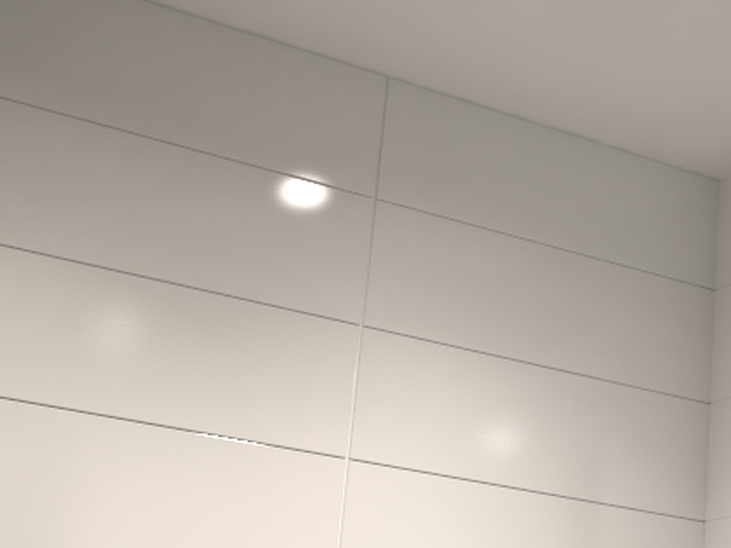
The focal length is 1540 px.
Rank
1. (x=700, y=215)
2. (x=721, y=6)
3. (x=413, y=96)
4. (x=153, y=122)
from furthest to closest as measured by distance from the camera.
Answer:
(x=700, y=215) → (x=413, y=96) → (x=153, y=122) → (x=721, y=6)

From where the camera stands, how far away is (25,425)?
2861 millimetres

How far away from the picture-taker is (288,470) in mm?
3046

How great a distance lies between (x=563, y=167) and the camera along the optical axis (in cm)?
350

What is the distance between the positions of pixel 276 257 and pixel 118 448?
0.51 metres

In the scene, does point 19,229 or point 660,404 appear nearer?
point 19,229

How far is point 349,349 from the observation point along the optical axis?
125 inches

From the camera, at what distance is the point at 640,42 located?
3.07 m

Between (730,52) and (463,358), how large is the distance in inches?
33.2

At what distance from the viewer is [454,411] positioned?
3230 mm

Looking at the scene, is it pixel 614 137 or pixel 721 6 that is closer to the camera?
pixel 721 6

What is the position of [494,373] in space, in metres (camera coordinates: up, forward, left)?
(-0.21, 3.29, -0.28)

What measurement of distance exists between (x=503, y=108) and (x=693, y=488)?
965 mm

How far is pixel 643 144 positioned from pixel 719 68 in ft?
1.43

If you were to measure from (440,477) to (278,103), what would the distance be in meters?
0.84

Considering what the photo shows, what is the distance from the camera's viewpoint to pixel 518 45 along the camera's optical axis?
3.16 m

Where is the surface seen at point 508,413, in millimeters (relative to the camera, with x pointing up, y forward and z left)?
(-299, 3283, -306)

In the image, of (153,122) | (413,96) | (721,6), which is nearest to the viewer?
(721,6)

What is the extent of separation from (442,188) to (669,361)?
0.67 meters

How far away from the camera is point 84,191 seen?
301 cm

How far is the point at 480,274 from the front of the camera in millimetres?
3339

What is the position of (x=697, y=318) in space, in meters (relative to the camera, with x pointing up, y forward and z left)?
(-0.10, 3.56, -0.78)

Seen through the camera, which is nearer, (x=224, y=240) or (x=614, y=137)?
(x=224, y=240)
